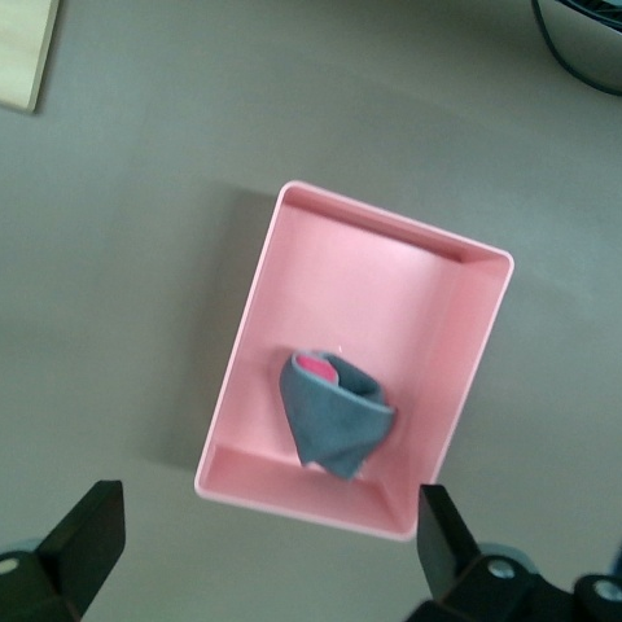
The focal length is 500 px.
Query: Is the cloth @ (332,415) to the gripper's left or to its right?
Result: Right, that's it.
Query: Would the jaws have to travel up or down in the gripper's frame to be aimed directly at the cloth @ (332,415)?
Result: Move the gripper down.
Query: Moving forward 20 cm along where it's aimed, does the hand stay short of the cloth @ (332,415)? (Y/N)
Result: Y
